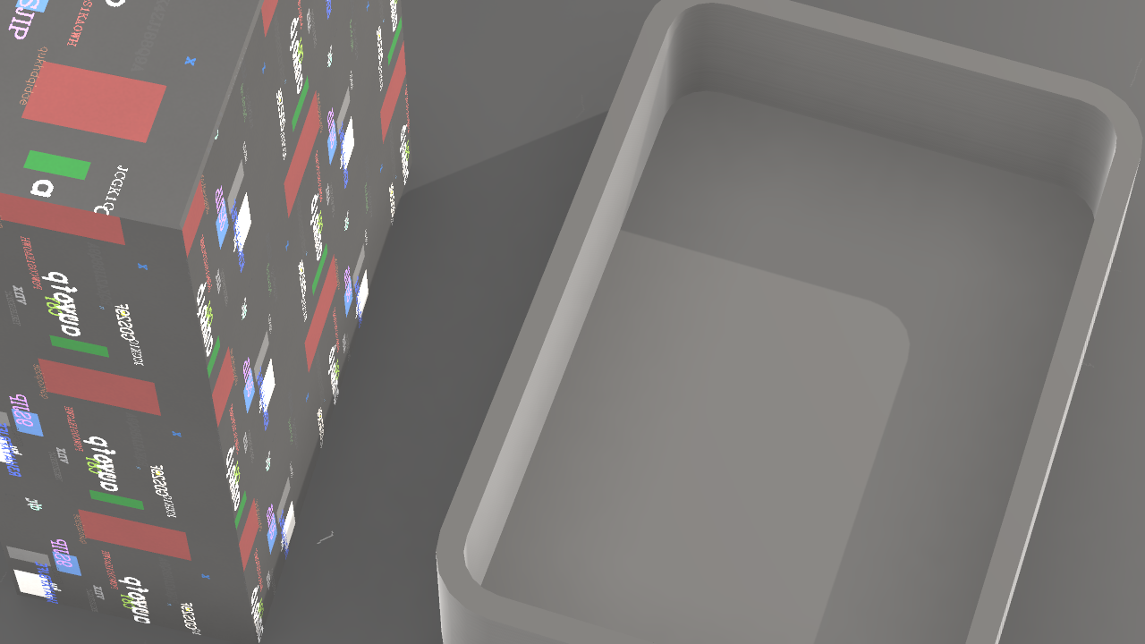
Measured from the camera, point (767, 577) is 90.2 cm away.
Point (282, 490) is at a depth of 88.3 cm.
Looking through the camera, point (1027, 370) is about 93.6 cm away.
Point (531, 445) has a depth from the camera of 91.7 cm.
